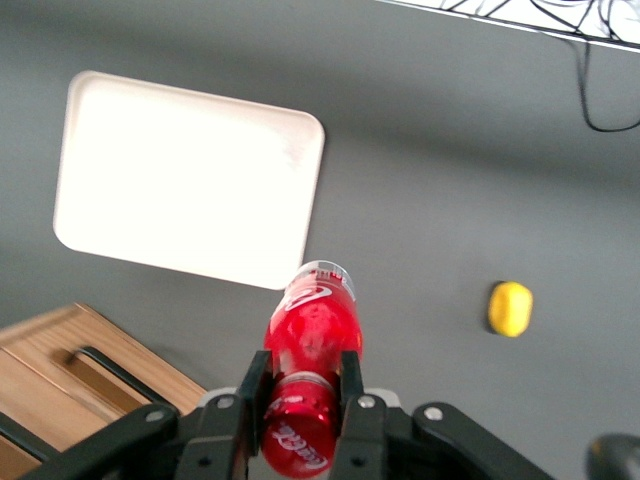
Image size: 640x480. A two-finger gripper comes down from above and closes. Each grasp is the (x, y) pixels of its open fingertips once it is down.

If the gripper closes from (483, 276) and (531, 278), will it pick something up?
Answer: No

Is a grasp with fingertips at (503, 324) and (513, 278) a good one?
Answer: No

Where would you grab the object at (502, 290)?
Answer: [[485, 304], [530, 307]]

